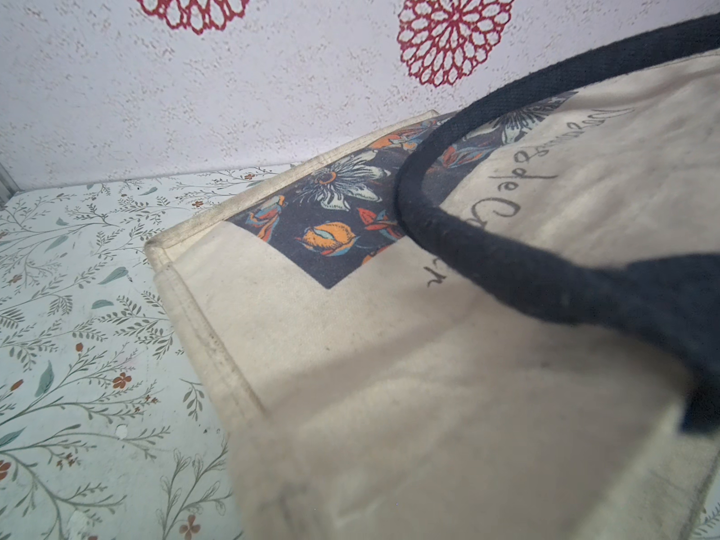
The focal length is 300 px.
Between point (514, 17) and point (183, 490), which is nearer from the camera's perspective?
point (183, 490)

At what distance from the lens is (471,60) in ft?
1.63

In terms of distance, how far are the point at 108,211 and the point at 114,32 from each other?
22.2cm

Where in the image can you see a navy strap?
(492, 263)

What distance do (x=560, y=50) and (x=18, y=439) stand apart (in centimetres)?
78.8

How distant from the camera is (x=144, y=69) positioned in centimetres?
38.8

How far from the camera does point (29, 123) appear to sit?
0.39 m

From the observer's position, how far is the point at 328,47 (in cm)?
43.2

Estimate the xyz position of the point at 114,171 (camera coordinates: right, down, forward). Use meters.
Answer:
(-0.417, -0.158, 0.461)

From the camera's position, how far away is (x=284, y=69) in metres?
0.44

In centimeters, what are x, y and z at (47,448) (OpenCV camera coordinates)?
(-23.2, 12.5, 19.5)

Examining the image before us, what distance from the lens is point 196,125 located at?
1.480 ft

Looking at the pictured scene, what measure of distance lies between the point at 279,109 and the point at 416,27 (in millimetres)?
227

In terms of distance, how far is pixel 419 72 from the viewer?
488 mm

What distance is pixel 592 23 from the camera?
50.1 cm

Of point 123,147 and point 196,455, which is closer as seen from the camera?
point 196,455

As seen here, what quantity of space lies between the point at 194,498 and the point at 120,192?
424 millimetres
